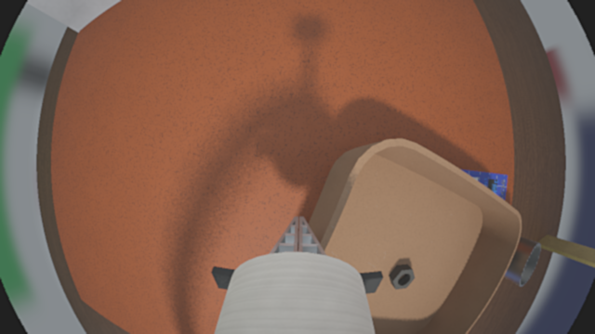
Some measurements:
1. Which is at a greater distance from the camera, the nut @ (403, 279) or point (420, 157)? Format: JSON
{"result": "nut @ (403, 279)"}
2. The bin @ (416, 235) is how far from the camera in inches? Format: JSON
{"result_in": 8.9}
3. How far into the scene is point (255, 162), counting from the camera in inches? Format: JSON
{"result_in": 9.1}
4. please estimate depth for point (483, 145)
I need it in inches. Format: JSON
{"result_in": 9.0}
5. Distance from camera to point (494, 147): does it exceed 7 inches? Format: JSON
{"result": true}
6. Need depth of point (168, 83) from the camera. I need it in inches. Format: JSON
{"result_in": 9.0}
